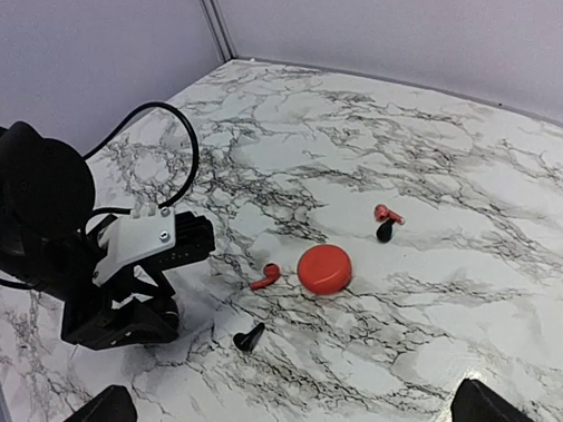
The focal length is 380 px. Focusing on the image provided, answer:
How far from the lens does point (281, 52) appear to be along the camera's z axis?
776 mm

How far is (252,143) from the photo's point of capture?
55.1 centimetres

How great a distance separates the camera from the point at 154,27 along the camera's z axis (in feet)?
2.492

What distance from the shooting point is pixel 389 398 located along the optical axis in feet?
0.830

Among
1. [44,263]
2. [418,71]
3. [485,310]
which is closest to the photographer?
[44,263]

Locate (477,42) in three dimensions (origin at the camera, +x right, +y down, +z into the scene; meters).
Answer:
(0.274, -0.238, 0.456)

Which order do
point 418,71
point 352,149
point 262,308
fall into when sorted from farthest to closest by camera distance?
1. point 418,71
2. point 352,149
3. point 262,308

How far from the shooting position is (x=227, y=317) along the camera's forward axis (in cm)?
34.5

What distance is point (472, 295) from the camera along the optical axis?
0.292 metres

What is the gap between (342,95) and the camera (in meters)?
0.589

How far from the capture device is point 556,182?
0.347 m

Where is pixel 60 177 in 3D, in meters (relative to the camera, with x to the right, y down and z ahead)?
(-0.123, -0.019, 0.190)

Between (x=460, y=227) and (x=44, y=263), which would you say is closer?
(x=44, y=263)

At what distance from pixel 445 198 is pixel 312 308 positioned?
7.12 inches

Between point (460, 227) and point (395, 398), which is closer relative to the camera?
point (395, 398)

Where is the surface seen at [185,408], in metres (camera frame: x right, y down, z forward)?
(-0.082, 0.165, 0.288)

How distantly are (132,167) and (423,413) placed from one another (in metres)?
0.555

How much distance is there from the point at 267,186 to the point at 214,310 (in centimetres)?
17.4

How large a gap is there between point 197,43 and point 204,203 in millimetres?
552

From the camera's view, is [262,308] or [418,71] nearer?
[262,308]

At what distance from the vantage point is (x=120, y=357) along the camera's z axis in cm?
34.1

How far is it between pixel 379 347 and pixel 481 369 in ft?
0.272

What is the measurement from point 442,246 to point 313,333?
0.143 m
